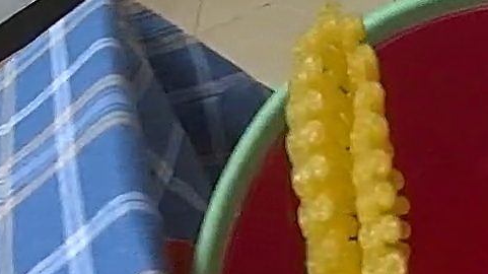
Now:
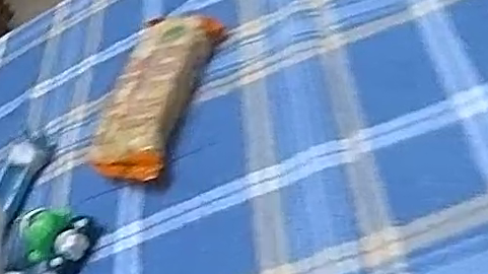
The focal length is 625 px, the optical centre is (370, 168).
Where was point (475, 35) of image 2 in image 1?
[91, 175]
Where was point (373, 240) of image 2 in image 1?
out of view
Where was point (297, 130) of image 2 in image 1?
out of view
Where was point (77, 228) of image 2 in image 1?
out of view
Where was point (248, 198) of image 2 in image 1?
out of view
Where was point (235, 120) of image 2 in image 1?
out of view
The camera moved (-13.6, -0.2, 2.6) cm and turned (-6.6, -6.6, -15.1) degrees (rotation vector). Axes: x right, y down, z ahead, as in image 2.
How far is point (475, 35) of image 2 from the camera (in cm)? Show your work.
Same point in image 1: (91, 175)
Lens distortion: too large to triangulate
Depth ≈ 25.6 cm
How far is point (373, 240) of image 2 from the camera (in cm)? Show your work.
Same point in image 1: out of view, so can't triangulate
Depth ≈ 21.2 cm
